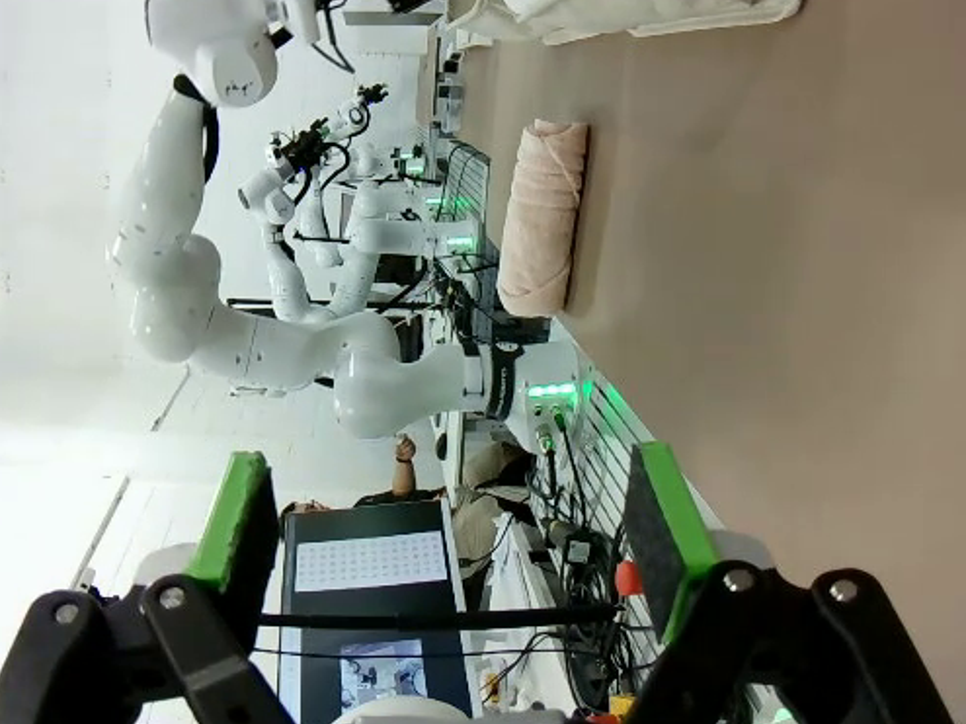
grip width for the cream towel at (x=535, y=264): 0.076 meters.
